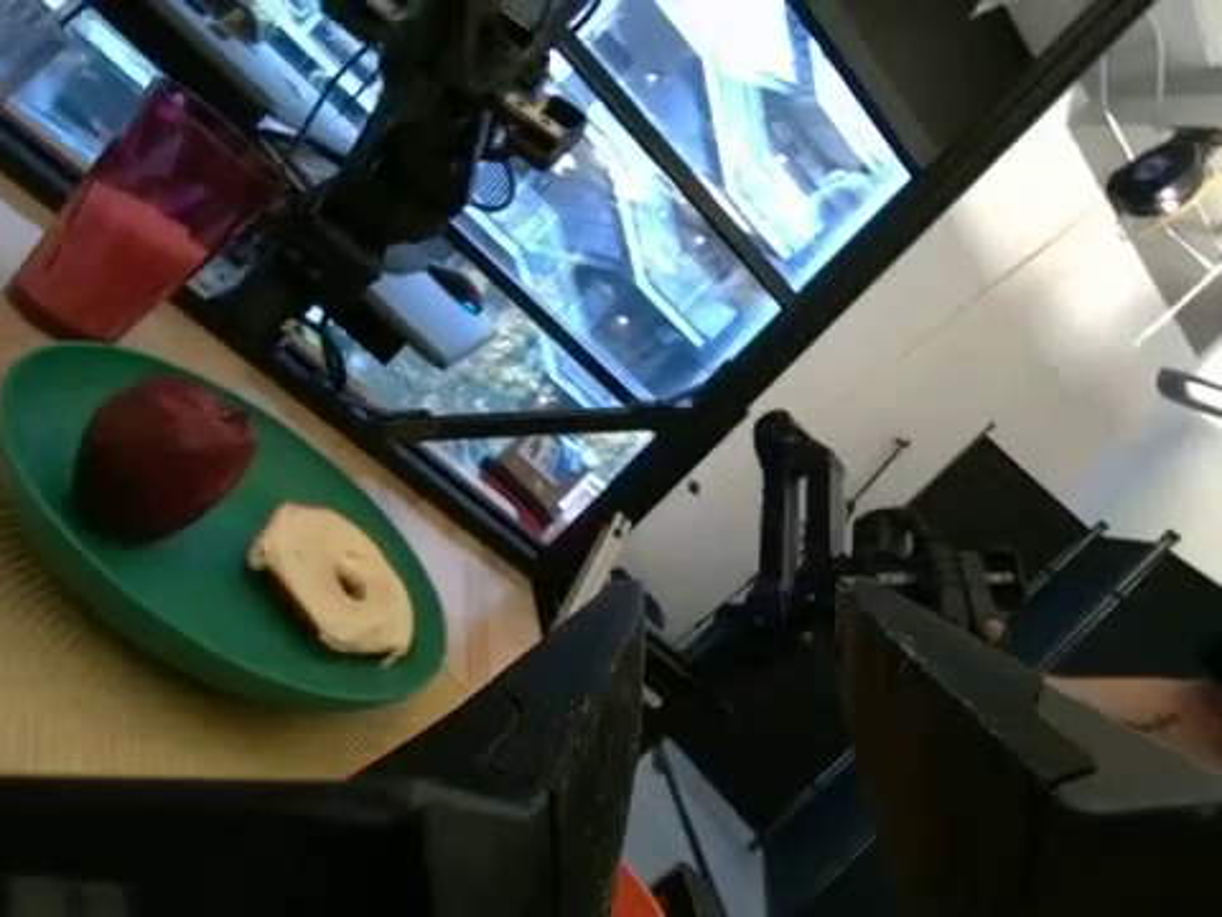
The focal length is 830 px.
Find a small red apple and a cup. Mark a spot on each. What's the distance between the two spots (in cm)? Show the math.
Small red apple: at (169, 447), depth ≈ 35.1 cm
Cup: at (179, 182), depth ≈ 47.2 cm
Difference in the image plane ≈ 17.0 cm
Depth difference = 47.2 − 35.1 = 12.1 cm
Distance = √(difference in the image plane² + depth difference²) = √(17.0² + 12.1²) = 20.9 cm
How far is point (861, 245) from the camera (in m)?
0.82
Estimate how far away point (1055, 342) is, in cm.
387.5
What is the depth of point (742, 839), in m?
3.46
